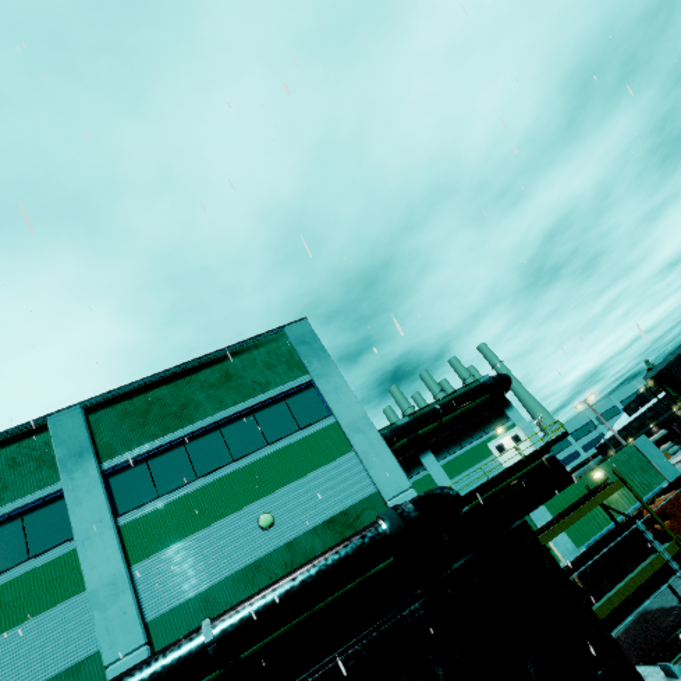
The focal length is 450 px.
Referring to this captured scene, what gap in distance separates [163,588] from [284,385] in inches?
270

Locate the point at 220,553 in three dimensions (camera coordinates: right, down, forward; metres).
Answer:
(-3.30, 6.00, 12.60)

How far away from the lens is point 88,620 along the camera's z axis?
11.6 meters

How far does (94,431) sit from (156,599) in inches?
220

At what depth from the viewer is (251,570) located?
12.4 meters

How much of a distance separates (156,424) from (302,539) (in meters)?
6.04

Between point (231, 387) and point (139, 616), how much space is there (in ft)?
22.7

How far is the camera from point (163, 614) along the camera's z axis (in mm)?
11713

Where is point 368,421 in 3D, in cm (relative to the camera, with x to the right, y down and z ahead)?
(98, 278, 1494)

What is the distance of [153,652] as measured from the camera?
11.2m

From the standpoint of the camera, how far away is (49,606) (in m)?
11.8

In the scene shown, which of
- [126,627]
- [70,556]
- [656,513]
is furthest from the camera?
[656,513]

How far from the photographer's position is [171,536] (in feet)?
42.1

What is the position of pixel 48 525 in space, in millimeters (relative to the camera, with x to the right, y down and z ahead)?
(-8160, 5255, 13036)

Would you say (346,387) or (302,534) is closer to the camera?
(302,534)

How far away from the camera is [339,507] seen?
44.1 feet

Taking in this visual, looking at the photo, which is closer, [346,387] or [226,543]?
[226,543]

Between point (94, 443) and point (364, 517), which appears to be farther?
point (94, 443)

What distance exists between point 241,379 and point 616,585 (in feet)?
44.1

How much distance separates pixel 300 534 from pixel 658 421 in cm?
7885

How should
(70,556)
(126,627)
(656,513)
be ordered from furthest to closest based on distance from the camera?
1. (656,513)
2. (70,556)
3. (126,627)

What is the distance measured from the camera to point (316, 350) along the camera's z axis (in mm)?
16553

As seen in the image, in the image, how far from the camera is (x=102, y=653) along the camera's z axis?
11044mm
